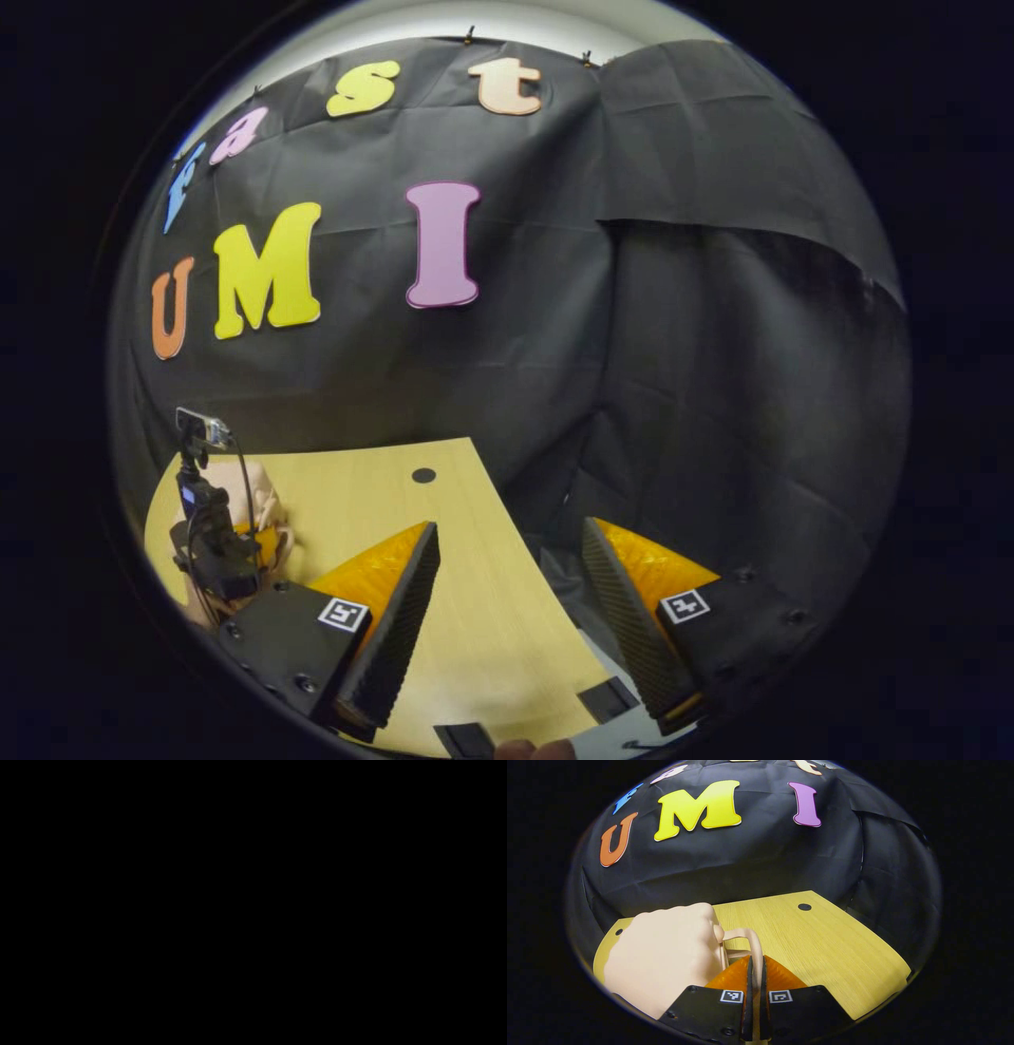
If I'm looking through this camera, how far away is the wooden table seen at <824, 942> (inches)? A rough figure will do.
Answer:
around 12 in
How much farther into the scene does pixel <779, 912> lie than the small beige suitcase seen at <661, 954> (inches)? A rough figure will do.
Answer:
around 14 in
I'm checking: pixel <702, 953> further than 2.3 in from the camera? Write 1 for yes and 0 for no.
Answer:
1
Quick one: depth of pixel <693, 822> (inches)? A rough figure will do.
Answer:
around 11 in
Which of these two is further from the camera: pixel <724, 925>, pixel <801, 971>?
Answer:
pixel <724, 925>
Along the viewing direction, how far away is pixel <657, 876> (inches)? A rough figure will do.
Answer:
around 13 in
